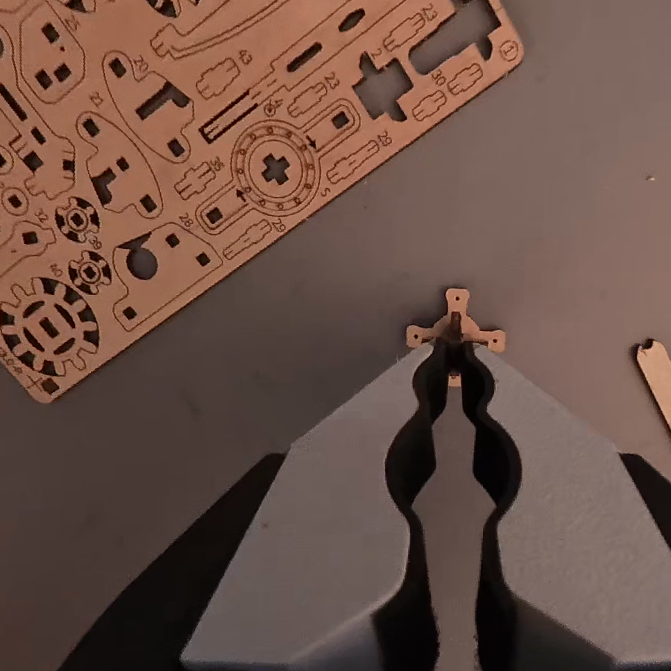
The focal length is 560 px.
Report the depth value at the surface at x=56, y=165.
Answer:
18.8 cm
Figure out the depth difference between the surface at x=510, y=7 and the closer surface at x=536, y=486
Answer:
6.9 cm
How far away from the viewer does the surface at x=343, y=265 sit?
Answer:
17.3 cm
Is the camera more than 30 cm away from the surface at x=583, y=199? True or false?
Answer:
false
